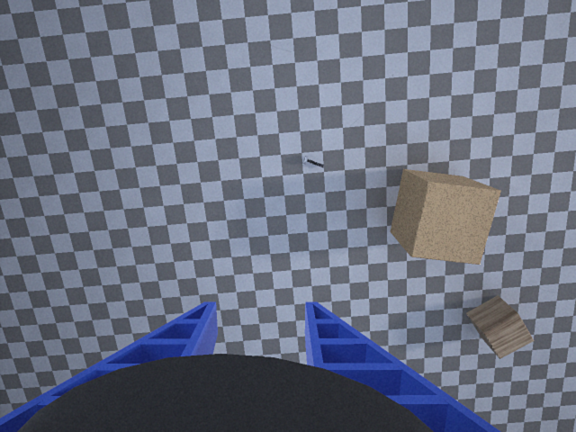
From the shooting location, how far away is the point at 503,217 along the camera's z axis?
0.44m

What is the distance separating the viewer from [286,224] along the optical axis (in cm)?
44.1

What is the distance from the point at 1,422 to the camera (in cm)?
7.1

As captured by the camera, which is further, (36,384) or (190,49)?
(36,384)

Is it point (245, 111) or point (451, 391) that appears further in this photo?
point (451, 391)

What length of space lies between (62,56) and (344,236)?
1.198 ft

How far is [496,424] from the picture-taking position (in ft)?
1.72

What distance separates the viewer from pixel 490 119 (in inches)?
16.06

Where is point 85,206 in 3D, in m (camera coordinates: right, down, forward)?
(-0.238, -0.011, 0.434)

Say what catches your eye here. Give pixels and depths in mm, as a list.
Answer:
- block [499, 327]: 430 mm
- box [444, 216]: 356 mm
- bolt [312, 162]: 414 mm

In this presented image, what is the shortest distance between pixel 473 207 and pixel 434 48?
17.3 cm

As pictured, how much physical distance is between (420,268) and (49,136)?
1.507 ft

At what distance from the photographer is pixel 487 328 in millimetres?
433

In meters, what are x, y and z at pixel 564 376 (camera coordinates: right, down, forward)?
(0.376, 0.218, 0.502)

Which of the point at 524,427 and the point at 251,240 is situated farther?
the point at 524,427

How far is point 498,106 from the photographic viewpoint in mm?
404

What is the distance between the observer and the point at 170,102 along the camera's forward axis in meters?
0.40

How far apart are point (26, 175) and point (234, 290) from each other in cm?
27.5
